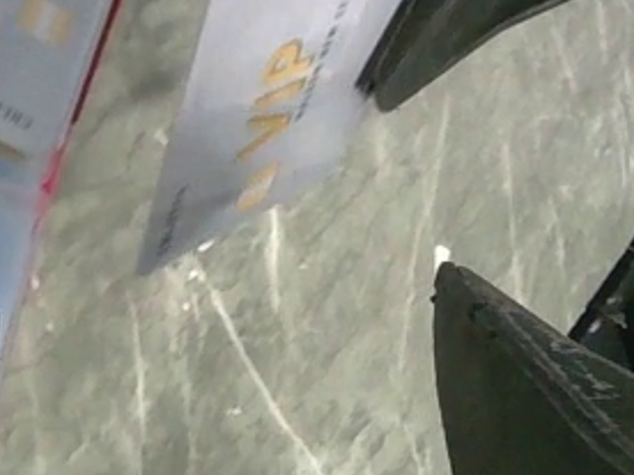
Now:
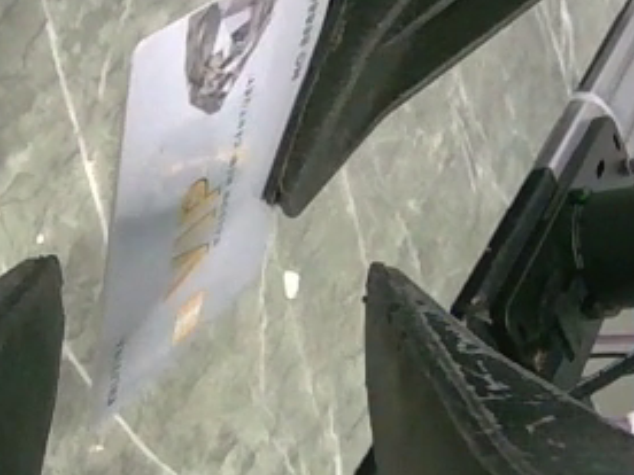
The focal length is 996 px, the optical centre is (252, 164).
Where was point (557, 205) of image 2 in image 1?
out of view
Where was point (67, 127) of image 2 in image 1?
hidden
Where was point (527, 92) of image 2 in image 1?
out of view
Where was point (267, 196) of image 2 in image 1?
moved
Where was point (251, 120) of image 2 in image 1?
moved
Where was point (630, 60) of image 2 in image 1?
out of view
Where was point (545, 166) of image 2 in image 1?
out of view
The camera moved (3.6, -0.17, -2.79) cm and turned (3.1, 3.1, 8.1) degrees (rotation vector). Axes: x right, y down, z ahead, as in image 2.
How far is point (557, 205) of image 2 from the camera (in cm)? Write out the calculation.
Same point in image 1: out of view, so can't triangulate
Estimated depth ≈ 51.5 cm
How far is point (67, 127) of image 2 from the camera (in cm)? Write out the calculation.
Same point in image 1: hidden, so can't triangulate
Estimated depth ≈ 29.5 cm
